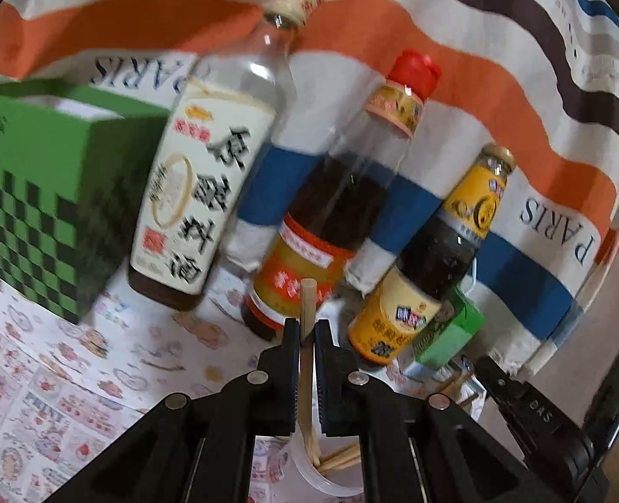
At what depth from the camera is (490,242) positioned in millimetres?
256

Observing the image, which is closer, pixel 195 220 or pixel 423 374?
pixel 195 220

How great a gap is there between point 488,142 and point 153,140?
0.263 meters

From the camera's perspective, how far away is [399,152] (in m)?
0.169

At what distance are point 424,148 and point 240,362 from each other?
0.743ft

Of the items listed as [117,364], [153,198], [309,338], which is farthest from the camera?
[117,364]

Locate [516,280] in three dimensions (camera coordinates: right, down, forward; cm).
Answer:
(24.8, 3.3, 24.3)

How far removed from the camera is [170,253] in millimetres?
162

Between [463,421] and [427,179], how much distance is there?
186 mm

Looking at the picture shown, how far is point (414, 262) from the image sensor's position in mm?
209

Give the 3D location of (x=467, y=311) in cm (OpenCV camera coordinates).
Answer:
(16.1, 6.0, 22.9)

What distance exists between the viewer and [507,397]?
0.448 ft

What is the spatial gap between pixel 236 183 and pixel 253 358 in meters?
0.129

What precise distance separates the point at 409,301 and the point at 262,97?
0.186 meters

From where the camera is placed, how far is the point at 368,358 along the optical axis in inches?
9.10

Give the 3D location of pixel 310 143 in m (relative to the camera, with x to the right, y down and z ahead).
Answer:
(0.001, -0.076, 0.175)

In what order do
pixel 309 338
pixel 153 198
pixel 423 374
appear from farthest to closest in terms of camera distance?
pixel 423 374 → pixel 153 198 → pixel 309 338

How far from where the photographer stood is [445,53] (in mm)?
163

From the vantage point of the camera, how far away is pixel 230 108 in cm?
12.7

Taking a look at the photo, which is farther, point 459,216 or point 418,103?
point 459,216

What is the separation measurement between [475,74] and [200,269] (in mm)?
273

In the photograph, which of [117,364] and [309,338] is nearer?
[309,338]

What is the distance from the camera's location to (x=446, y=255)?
0.631ft
